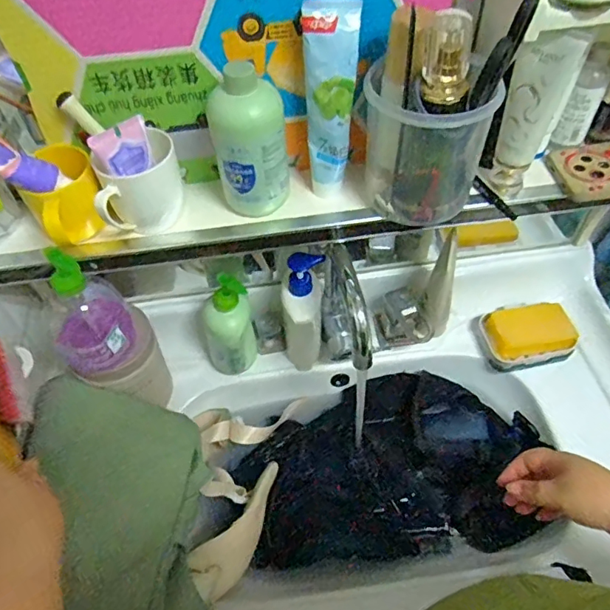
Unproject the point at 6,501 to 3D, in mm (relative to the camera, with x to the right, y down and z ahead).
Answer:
(-220, 145, 375)

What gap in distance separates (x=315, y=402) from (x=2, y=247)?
1.514 ft

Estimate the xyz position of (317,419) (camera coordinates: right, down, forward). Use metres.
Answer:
(0.018, 0.172, 0.768)

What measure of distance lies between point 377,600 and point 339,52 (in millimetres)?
562

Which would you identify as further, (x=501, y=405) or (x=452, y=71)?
(x=501, y=405)

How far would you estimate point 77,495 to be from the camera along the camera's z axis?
0.547 metres

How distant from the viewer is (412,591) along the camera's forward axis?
1.844 feet

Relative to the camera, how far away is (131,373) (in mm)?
638

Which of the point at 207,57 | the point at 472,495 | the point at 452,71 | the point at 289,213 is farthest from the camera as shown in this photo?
the point at 472,495

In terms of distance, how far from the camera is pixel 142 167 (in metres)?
0.484

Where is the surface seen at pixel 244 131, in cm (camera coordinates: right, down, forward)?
(-5.5, -15.9, 46.9)

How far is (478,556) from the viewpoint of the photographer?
2.119 ft

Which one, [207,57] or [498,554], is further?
[498,554]

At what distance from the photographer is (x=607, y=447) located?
666 mm

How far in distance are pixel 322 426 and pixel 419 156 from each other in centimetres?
43.5

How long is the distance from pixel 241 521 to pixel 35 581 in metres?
0.332

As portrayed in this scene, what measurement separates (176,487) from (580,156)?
590 millimetres

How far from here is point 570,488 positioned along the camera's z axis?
0.486m

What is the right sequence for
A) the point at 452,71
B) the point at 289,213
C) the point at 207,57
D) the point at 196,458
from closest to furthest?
the point at 452,71 → the point at 207,57 → the point at 289,213 → the point at 196,458

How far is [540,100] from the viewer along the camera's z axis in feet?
1.553

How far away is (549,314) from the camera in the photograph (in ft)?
2.458

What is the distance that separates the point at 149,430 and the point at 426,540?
38.6 cm

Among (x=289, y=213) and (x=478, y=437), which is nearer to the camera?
(x=289, y=213)
